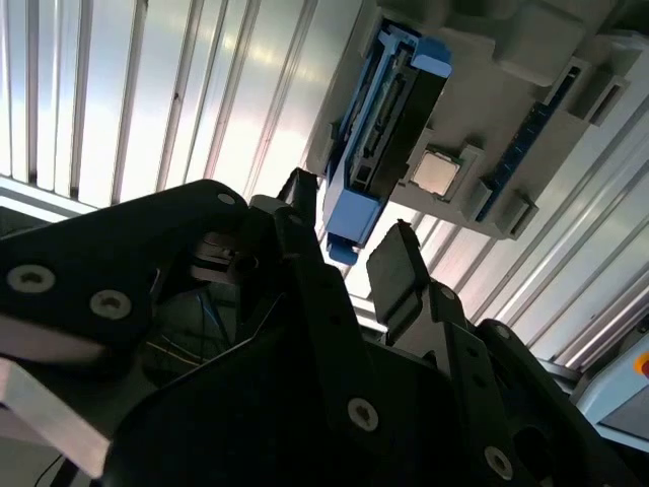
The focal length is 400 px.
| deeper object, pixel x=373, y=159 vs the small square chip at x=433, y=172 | the small square chip at x=433, y=172 |
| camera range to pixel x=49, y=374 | 61 millimetres |
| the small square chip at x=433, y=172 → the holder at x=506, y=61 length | 165 millimetres |
